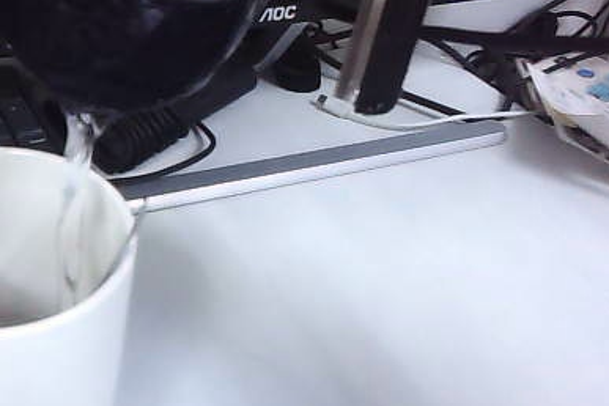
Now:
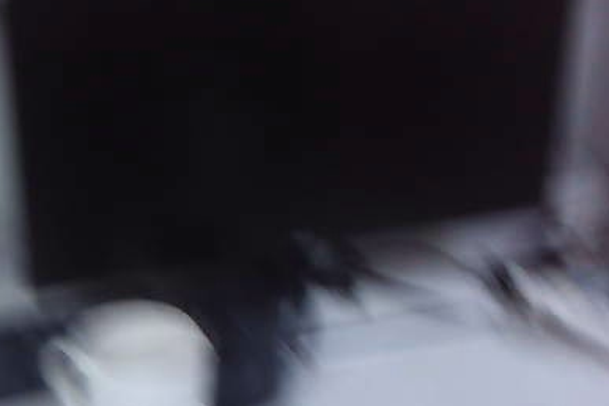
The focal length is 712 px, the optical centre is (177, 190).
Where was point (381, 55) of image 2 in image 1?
out of view
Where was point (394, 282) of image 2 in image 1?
hidden
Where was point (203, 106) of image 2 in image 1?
out of view
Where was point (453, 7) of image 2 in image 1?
out of view
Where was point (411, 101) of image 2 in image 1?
out of view
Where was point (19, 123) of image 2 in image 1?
out of view
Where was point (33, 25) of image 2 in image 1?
out of view
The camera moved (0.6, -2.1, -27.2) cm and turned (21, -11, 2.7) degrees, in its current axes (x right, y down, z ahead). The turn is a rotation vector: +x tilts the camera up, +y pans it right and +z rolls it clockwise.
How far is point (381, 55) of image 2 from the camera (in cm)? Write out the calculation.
In image 1: out of view, so can't triangulate
Depth: about 63.7 cm
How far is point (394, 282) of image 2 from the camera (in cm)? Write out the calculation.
In image 1: hidden, so can't triangulate
Depth: about 82.9 cm
